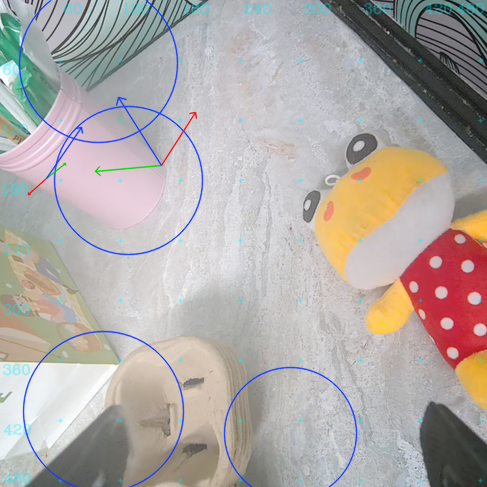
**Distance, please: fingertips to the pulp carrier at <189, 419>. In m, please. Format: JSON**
{"estimate_m": 0.222}

